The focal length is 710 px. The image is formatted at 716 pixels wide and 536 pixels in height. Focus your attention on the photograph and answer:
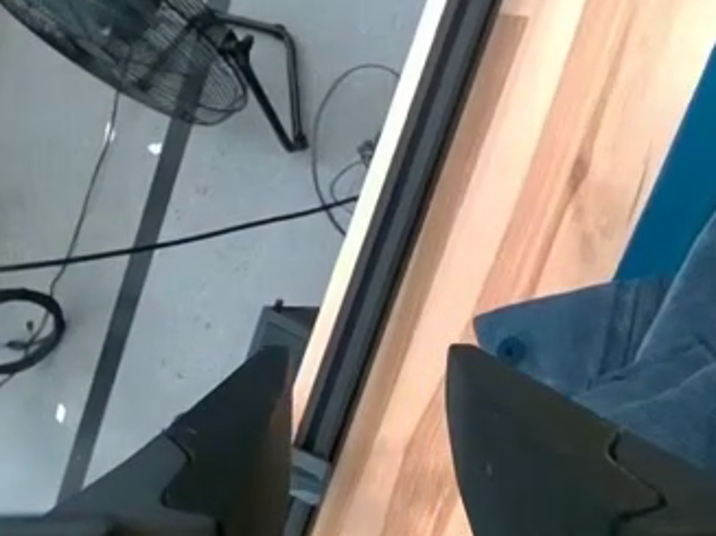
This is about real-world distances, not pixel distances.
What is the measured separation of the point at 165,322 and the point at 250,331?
0.799 ft

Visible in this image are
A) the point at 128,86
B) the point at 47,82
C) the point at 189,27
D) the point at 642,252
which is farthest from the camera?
the point at 47,82

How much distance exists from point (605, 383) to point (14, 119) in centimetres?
203.4

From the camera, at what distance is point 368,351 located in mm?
368

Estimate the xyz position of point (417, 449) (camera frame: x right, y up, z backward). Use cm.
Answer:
(2.9, -9.0, -35.6)

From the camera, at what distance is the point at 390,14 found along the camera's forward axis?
4.465ft

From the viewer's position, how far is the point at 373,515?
364mm

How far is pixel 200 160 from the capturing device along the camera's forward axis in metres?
1.569

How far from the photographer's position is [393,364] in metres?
0.364

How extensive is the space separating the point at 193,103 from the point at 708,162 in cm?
128.7

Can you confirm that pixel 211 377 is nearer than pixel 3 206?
Yes

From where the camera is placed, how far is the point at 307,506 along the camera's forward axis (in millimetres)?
370

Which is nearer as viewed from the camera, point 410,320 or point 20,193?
point 410,320

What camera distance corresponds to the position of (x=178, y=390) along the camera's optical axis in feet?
5.073

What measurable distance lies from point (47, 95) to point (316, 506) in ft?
5.815

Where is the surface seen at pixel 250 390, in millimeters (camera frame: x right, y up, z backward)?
(-13, -15, -87)

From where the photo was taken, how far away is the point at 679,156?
0.248m

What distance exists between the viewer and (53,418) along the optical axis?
1.735 m

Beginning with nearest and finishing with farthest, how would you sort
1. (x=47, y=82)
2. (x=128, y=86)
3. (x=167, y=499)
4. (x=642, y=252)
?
(x=167, y=499) → (x=642, y=252) → (x=128, y=86) → (x=47, y=82)

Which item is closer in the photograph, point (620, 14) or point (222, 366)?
point (620, 14)

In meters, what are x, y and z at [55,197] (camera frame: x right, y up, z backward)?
(-0.789, 0.182, -1.792)

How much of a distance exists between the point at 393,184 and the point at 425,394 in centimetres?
10.5

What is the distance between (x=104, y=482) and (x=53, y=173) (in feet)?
6.310
